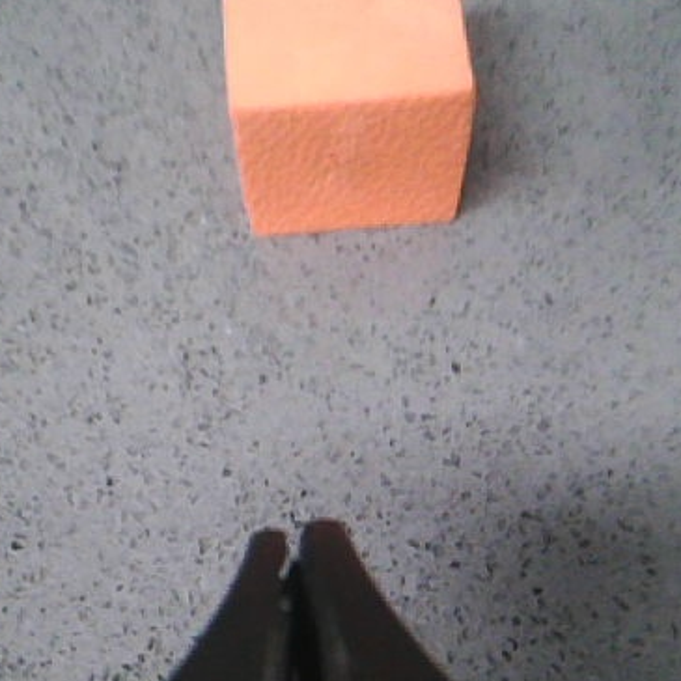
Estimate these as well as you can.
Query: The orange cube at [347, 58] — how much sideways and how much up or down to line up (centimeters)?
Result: I'd say 0.9 centimeters to the right and 5.8 centimeters up.
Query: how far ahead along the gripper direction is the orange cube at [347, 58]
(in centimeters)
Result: About 13.0 centimeters along the axis.
